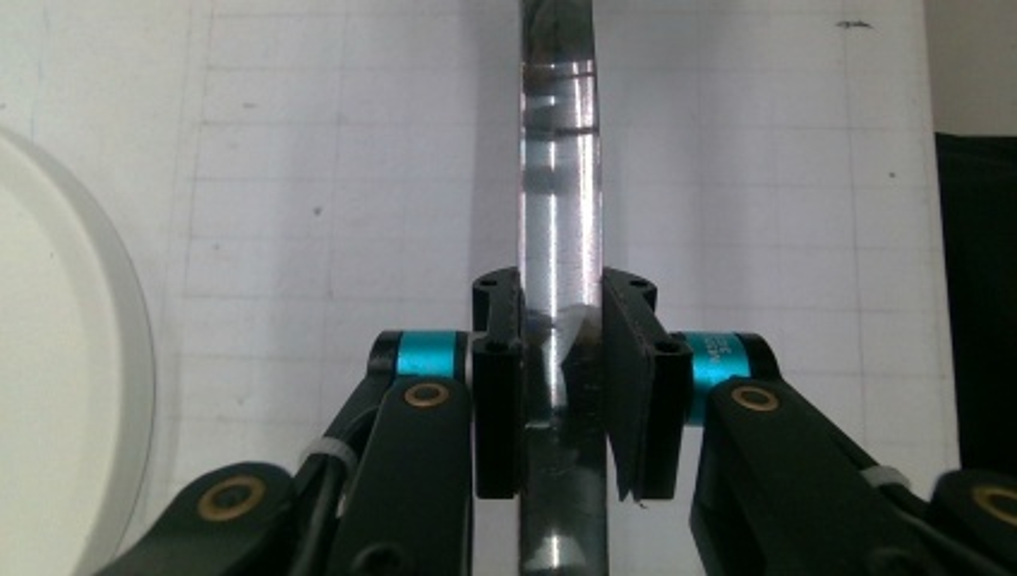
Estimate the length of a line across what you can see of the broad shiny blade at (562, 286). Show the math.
True span ≈ 1.3 cm
Opposite edges: (524, 287), (598, 286)
Span in pixels = sqrt((598 - 524)^2 + (287 - 286)^2) = 74 px
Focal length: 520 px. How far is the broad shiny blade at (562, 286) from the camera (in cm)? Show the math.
Distance = focal length * true span / span in pixels = 520 * 1.3 / 74 = 9.1 cm
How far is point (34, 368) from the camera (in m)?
0.16
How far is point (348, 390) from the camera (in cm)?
16.3
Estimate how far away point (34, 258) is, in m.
0.16
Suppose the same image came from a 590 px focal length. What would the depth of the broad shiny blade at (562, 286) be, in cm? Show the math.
Distance = focal length * true span / span in pixels = 590 * 1.3 / 74 = 10.4 cm
